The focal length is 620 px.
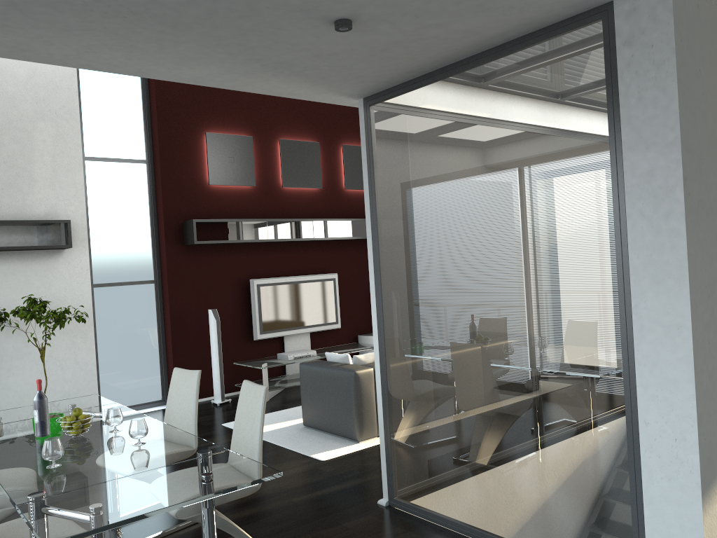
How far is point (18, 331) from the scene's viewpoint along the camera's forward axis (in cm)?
661

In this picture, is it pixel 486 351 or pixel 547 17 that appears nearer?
pixel 547 17

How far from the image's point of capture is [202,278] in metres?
7.94

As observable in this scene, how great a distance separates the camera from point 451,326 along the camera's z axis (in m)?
3.60

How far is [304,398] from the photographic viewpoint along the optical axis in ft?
20.2

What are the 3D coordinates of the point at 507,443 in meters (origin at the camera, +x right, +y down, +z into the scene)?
(0.80, 0.93, 3.33)

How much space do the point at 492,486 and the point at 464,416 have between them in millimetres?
401

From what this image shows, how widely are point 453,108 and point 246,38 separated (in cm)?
123

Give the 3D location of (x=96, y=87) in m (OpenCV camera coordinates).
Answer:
(-3.12, -2.17, 7.41)

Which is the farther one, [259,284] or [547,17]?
[259,284]

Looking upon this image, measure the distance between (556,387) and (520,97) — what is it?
1.47 meters

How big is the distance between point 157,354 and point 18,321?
5.48 ft

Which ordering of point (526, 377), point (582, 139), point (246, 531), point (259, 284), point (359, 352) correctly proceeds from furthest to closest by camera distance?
point (359, 352) → point (259, 284) → point (246, 531) → point (526, 377) → point (582, 139)

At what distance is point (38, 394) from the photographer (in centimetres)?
355

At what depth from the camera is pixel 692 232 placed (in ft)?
8.50

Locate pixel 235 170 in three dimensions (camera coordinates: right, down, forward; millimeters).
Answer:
(-1628, -1303, 8224)

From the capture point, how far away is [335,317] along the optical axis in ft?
29.5

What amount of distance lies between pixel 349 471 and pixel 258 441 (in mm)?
1646

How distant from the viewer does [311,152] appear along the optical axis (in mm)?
9006

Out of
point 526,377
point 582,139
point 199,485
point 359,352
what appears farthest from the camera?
point 359,352

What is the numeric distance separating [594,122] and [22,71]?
6280 mm

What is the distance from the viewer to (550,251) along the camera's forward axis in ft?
10.1
